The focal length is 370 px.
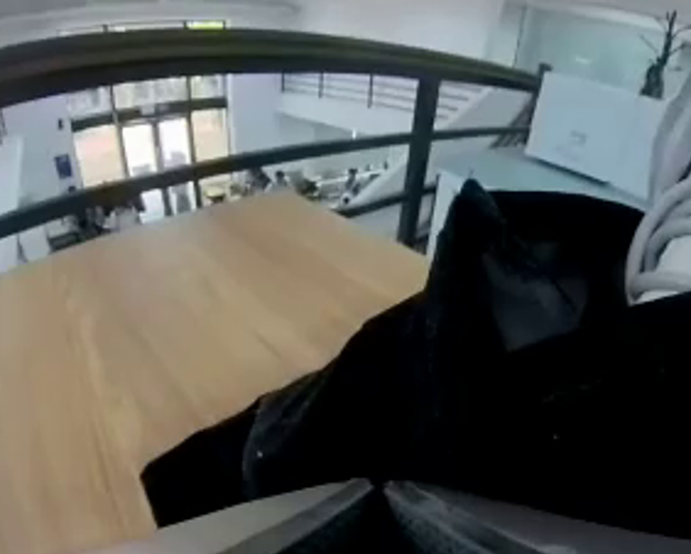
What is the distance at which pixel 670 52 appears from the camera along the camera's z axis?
1846 millimetres

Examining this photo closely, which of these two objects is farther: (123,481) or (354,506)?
(123,481)

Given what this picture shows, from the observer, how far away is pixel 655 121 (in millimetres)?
716

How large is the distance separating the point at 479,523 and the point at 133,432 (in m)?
0.240

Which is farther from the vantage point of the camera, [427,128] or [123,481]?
[427,128]

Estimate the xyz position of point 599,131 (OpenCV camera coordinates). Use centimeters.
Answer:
(66.1, -39.6, 82.7)

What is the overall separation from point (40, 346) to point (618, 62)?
620.1 cm

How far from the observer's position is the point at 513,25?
4605 mm

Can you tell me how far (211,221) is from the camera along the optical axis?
51.7 cm

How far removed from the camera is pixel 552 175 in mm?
895

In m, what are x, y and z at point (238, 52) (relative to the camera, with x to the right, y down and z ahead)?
(-0.178, -0.371, 0.559)

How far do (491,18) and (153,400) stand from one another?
18.975 feet

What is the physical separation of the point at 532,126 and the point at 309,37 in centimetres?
68.5

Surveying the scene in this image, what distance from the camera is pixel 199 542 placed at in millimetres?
63

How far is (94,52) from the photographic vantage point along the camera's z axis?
0.422 meters

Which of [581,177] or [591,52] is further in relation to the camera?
[591,52]

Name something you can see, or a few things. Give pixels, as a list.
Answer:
- dark cloth [557,388]

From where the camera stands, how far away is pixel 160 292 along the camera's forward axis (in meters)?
0.366
